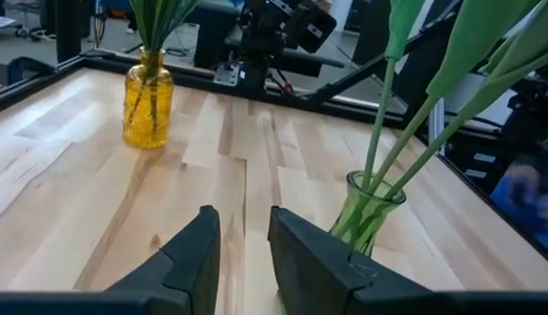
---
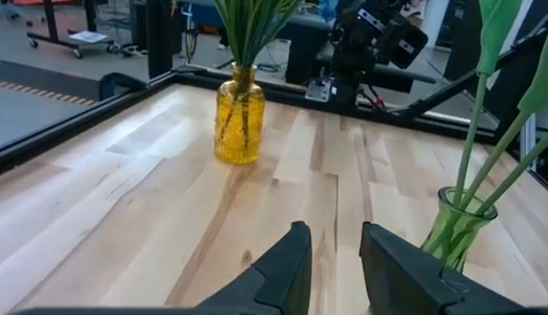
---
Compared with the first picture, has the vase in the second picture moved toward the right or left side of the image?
Right.
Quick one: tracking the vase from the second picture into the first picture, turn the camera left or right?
Left.
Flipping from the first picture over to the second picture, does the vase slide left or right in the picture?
Right.
